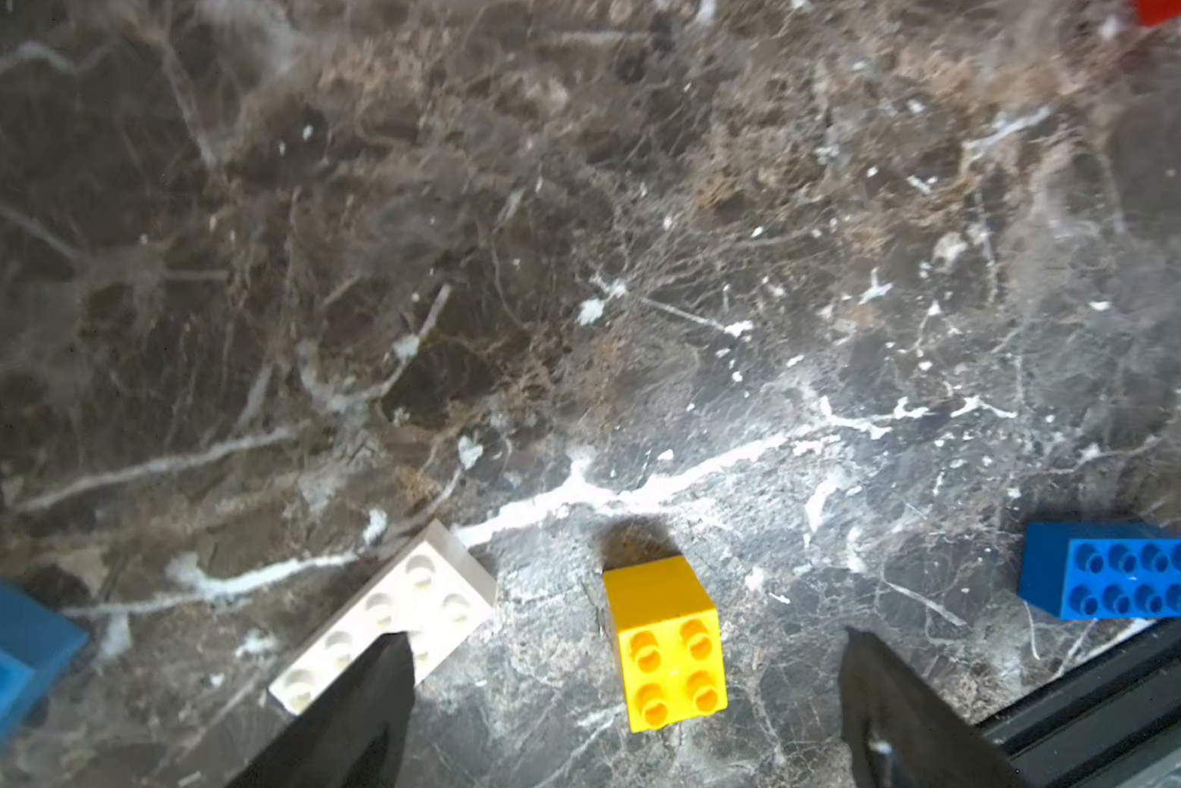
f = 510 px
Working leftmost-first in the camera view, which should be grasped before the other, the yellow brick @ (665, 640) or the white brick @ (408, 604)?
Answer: The white brick.
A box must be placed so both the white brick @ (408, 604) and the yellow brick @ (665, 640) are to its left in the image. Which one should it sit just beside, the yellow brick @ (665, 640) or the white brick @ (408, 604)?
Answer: The yellow brick.
